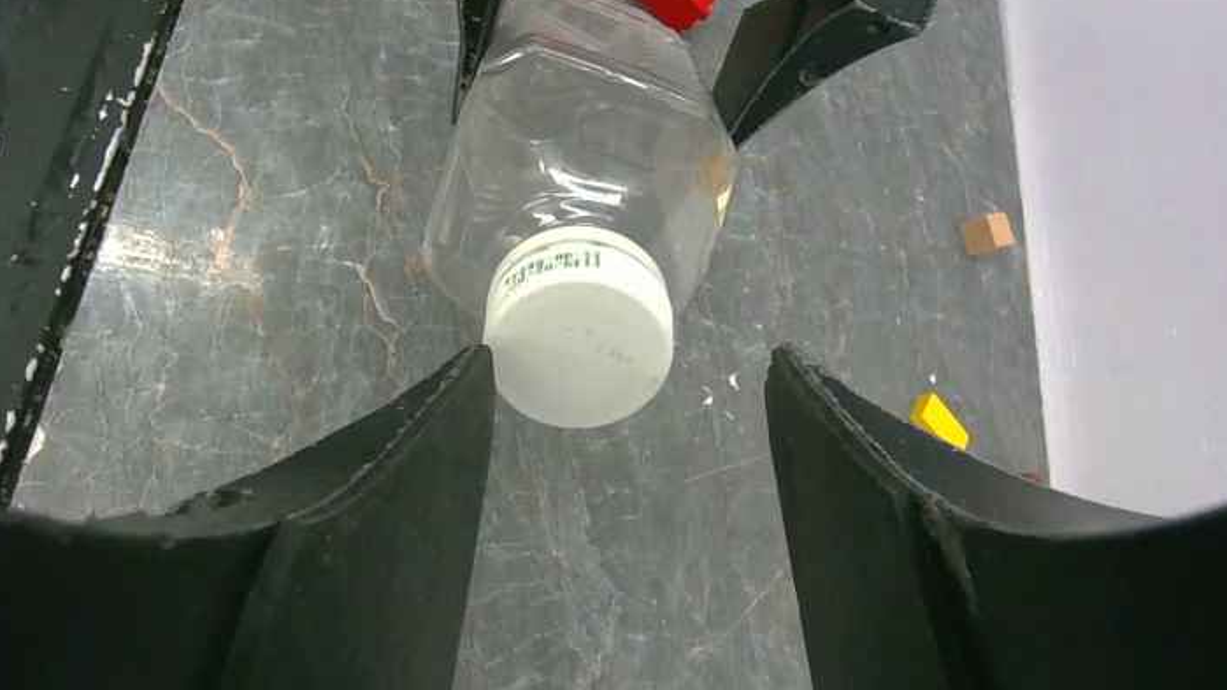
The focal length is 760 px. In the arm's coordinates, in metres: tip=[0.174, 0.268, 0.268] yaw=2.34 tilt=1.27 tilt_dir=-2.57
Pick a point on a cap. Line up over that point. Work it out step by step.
Cap: pixel (578, 327)
Going straight down, the gripper lands at: (610, 363)
Gap right in the image ≈ -0.008 m
Gap up in the image ≈ 0.006 m
Image right, in the arm's axes = (cos(yaw), sin(yaw)) = (cos(2.34), sin(2.34)) = (-0.696, 0.718)
Image up, in the arm's axes = (-sin(yaw), cos(yaw)) = (-0.718, -0.696)
Move = gap right × image right + gap up × image up = -0.008 × (-0.696, 0.718) + 0.006 × (-0.718, -0.696) = (0.001, -0.010) m
Target = tip + move = (0.174, 0.268) + (0.001, -0.010) = (0.175, 0.258) m
Distance to move = √(0.001² + (-0.010)²) = 0.010 m
Lined up before the move (within 0.02 m)? 0.010 < 0.02, so yes
